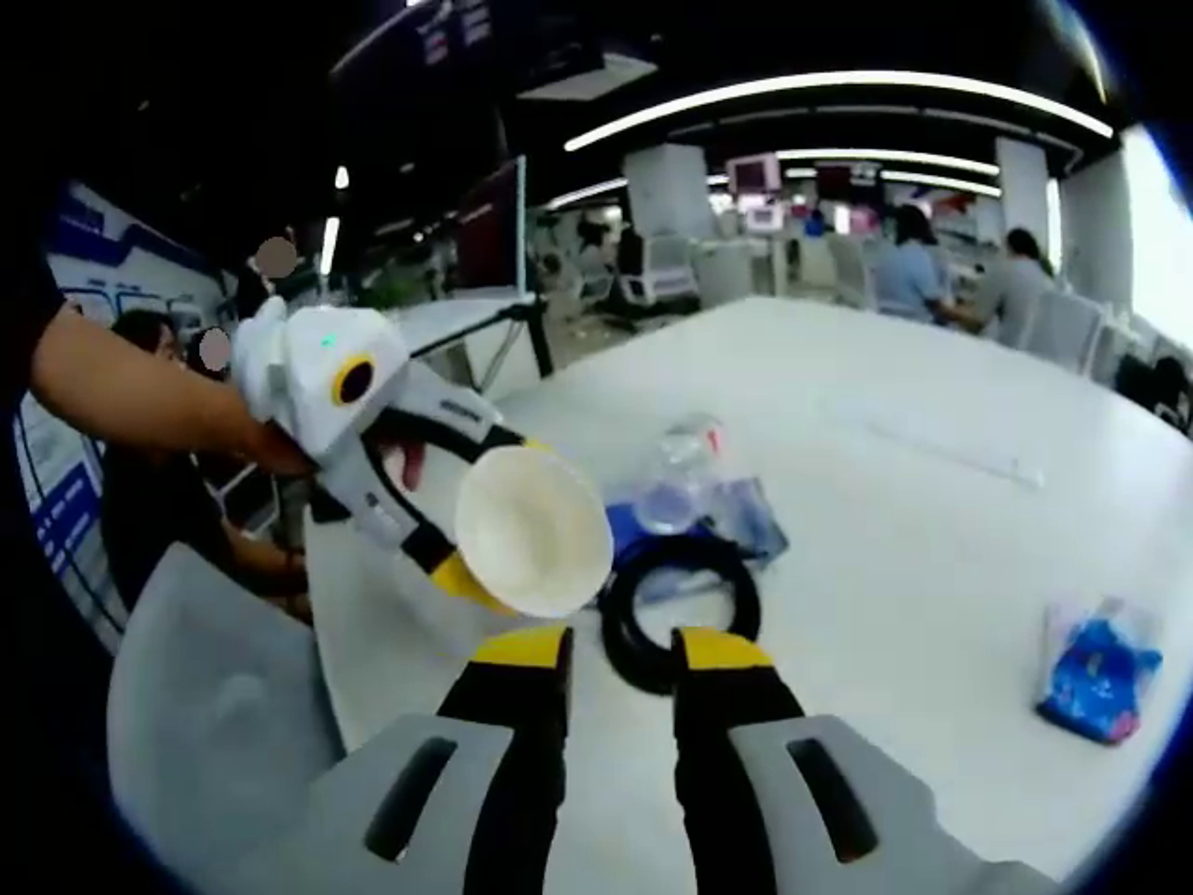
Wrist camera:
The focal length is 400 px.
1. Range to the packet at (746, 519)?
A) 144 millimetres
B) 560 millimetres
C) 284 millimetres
C)
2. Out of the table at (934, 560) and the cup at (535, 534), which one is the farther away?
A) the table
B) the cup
A)
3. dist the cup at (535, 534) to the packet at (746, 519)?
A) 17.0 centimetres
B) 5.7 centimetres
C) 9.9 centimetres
A)
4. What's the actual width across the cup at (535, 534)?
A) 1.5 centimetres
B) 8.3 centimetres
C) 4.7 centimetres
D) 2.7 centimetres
B)
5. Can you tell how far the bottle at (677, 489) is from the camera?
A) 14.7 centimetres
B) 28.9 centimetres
B)
